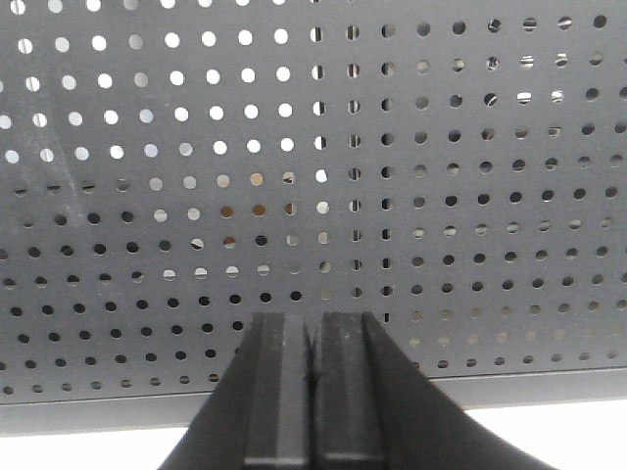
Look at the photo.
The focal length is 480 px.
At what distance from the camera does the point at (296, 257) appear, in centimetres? Roughly 24.5 cm from the viewpoint.
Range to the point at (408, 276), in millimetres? Depth: 250 mm.
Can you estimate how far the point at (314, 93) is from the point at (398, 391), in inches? Best guess: 6.6 in.
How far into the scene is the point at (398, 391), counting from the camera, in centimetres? The camera is 7.7 cm from the point at (398, 391).
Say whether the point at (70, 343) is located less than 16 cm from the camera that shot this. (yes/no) No.
